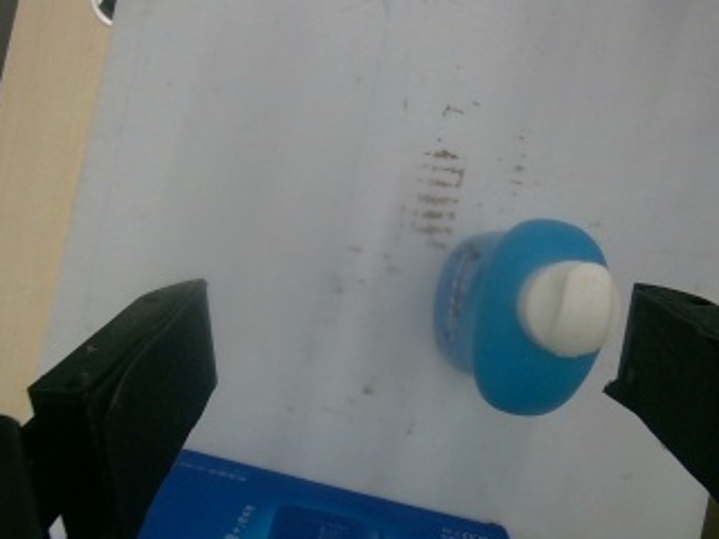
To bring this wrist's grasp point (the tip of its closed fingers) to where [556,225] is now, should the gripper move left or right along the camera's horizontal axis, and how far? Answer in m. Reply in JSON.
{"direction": "right", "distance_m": 0.070}

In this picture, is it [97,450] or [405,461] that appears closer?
[97,450]

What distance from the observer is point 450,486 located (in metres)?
0.352

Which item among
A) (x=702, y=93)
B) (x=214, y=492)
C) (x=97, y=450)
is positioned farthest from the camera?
(x=702, y=93)

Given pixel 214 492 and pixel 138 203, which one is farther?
pixel 138 203

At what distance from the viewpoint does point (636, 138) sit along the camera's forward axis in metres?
0.351

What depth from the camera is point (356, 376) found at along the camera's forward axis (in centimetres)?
35.6

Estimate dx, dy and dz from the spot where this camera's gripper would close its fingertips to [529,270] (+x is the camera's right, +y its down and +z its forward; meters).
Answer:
(0.051, -0.007, 0.065)

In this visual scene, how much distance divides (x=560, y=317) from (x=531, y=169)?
0.220 meters

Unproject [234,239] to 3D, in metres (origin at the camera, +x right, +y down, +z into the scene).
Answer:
(-0.092, -0.022, 0.363)

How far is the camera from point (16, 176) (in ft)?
1.282

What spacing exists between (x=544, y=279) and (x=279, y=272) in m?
0.229

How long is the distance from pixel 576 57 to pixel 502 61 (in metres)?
0.054

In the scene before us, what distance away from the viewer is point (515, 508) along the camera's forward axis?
1.146 feet

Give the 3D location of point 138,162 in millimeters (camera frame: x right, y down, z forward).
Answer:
(-166, -80, 367)

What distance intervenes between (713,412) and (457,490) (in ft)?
1.026

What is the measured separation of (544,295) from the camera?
16.5 cm

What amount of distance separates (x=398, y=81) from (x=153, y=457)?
0.335m

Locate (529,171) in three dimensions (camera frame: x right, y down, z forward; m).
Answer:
(0.124, -0.071, 0.354)

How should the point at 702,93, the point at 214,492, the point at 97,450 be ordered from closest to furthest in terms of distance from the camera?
the point at 97,450 < the point at 214,492 < the point at 702,93

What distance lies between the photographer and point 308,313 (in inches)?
14.12

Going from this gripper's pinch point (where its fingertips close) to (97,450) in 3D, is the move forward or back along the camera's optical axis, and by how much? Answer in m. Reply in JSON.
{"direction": "back", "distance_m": 0.051}

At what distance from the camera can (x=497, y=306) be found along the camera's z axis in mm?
188

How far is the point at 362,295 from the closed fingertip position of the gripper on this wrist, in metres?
0.244

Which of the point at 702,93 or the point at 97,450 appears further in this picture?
the point at 702,93

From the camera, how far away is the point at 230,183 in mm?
363

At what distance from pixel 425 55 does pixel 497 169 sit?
0.100m
